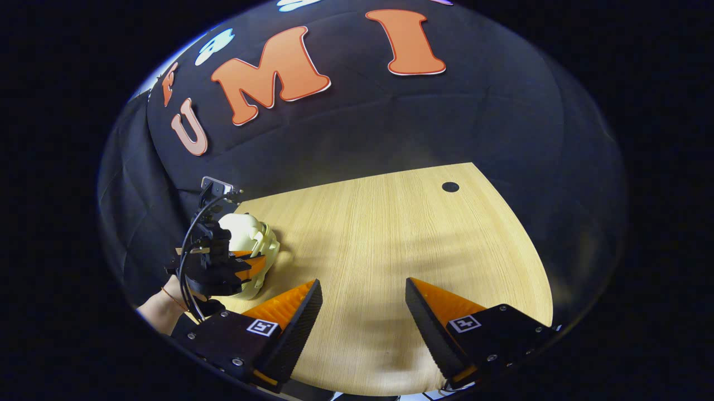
Work out how far the light wood-grain desk @ x=390, y=239 is from the camera's viewpoint. No need to be exact. Reply in plain English. -> Somewhere near 43 centimeters.
the depth at point x=466, y=283? No need to be exact. Reply in plain English. -> Roughly 28 centimeters from the viewpoint.
dist point x=466, y=283 to the light wood-grain desk @ x=390, y=239? No need to be exact. Reply in plain English. -> Straight line: 22 centimeters.
closer to camera: point x=426, y=315 or point x=441, y=171? Reply in plain English. -> That's point x=426, y=315.
Checking: how far is point x=256, y=285 from my camera right now? No need to be exact. Reply in plain English. -> That's 35 centimeters.
Please compare point x=369, y=172 and point x=277, y=290 and say which is nearer to the camera. Reply in plain English. -> Point x=277, y=290 is nearer.
What distance separates point x=500, y=148 from the camera? No need to be exact. Reply in plain English. -> Estimated at 47 centimeters.
Please give distance of point x=426, y=315 from point x=500, y=148. No need to be exact. Reply in plain English. -> Just about 69 centimeters.
